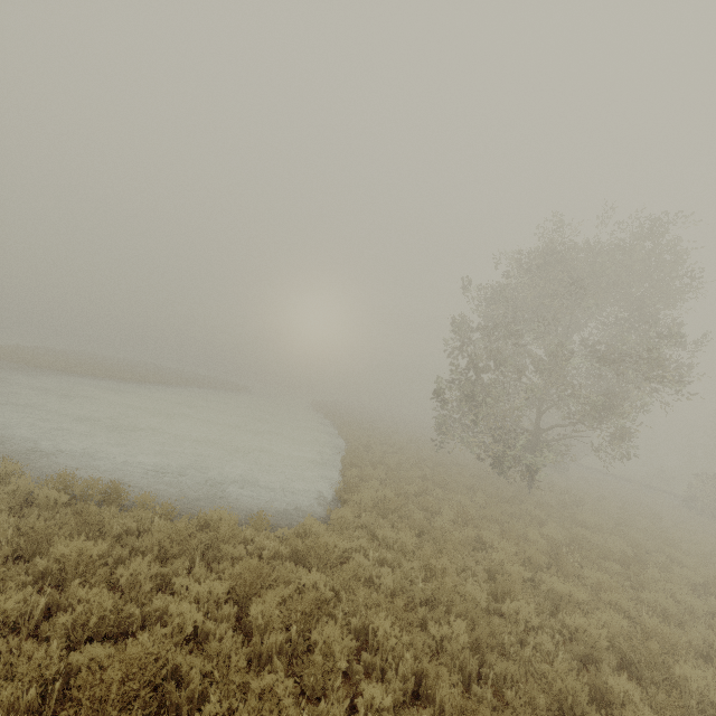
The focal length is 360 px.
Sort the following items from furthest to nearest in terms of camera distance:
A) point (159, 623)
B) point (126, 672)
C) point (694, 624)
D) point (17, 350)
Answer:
1. point (17, 350)
2. point (694, 624)
3. point (159, 623)
4. point (126, 672)

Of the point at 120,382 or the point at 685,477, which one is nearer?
the point at 120,382

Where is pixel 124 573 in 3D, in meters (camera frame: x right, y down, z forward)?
(-3.29, 3.03, 5.04)

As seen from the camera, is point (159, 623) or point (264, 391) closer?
point (159, 623)

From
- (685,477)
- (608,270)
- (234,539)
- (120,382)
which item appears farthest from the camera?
(685,477)

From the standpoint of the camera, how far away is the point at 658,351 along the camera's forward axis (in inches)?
495

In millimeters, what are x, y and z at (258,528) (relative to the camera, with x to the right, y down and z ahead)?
(-2243, 3865, 8109)

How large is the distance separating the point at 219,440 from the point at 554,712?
1586 centimetres

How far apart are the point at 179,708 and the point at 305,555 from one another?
3.62 meters

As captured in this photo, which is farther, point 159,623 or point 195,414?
point 195,414

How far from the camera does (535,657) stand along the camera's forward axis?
18.1 ft

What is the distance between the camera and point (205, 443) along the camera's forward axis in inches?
640

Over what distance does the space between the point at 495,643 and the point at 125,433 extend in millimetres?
15026

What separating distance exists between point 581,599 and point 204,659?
7.28 meters

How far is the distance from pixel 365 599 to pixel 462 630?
1.69 metres

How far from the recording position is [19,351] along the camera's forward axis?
101 ft

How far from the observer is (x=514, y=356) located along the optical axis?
18281 millimetres

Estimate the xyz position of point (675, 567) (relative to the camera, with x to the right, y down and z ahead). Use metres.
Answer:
(9.10, 6.02, 10.27)

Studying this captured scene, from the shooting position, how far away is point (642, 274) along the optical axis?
17.0 metres

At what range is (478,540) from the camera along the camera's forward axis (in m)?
11.0

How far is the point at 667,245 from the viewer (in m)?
15.7

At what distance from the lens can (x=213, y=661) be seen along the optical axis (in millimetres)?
4328
